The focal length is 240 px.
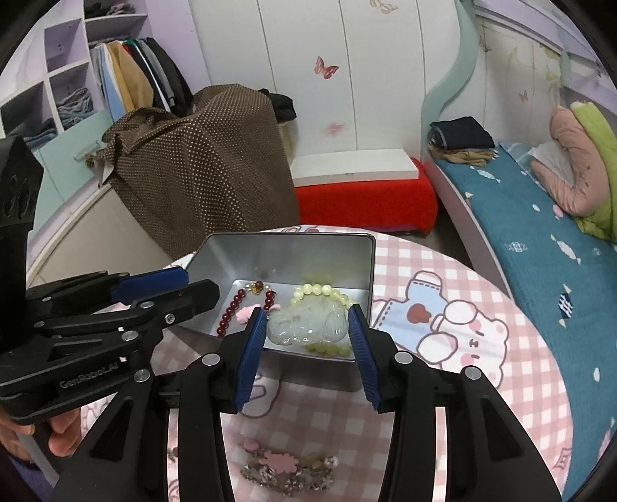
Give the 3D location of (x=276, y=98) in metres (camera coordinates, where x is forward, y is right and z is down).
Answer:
(0.932, -0.128, -0.738)

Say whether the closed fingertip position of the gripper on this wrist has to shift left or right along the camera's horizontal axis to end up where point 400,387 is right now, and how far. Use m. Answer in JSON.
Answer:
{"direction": "right", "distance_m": 0.030}

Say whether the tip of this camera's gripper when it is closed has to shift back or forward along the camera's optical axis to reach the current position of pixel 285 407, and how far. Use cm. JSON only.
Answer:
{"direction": "forward", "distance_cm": 2.4}

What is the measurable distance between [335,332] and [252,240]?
0.375ft

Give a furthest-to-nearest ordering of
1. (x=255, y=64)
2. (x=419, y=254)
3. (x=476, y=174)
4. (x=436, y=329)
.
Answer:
1. (x=255, y=64)
2. (x=476, y=174)
3. (x=419, y=254)
4. (x=436, y=329)

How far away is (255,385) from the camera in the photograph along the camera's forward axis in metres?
0.169

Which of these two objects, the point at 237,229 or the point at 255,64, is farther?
the point at 255,64

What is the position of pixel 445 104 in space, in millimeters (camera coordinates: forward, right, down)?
(936, 775, -832)

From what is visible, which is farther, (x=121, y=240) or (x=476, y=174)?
(x=476, y=174)

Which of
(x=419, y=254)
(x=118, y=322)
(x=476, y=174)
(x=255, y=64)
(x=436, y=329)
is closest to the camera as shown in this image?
(x=118, y=322)

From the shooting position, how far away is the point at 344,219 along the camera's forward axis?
116.7 cm

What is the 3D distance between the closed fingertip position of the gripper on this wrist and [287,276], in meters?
0.098

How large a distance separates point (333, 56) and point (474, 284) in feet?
4.113

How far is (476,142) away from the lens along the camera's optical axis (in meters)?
0.828

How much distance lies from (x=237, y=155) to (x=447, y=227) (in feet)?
3.881

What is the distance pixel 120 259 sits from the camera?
0.701 metres

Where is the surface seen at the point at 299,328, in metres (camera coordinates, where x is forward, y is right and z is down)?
(0.119, -0.002, 0.036)

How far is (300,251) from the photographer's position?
19.4 cm

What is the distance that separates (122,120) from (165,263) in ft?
2.185

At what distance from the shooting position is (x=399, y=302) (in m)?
0.197

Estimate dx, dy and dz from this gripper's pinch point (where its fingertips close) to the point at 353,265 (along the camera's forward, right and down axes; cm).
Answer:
(6.0, 3.9, -3.0)

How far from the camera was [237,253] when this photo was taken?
21.4cm

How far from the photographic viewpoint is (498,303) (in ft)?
0.546

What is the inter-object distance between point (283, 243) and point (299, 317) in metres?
0.082

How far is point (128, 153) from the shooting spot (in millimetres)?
588

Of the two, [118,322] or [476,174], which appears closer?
[118,322]

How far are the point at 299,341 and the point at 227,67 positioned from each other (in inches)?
56.13
